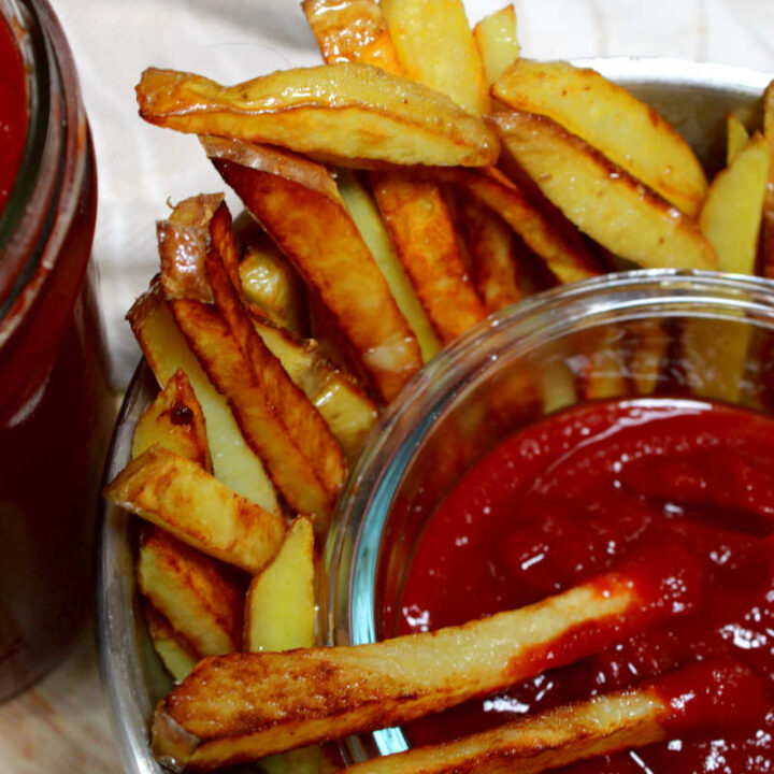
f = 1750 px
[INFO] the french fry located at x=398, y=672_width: 0.5 inches
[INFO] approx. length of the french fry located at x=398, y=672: 3.5 inches
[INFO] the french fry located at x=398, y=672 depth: 10.8 inches
